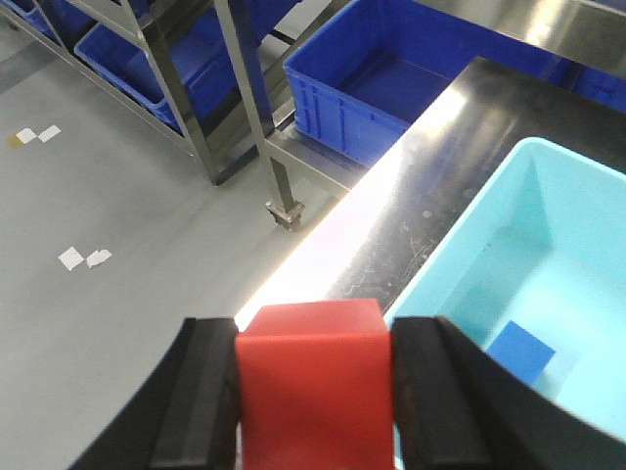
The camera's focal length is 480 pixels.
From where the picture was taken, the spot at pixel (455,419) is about 8.0 cm away.
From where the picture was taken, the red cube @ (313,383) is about 10.3 cm away.
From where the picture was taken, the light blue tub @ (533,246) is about 41.0 cm away.
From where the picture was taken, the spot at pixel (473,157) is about 47.7 cm away.
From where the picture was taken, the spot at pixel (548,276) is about 39.3 cm away.
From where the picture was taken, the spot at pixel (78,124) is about 177.4 cm away.
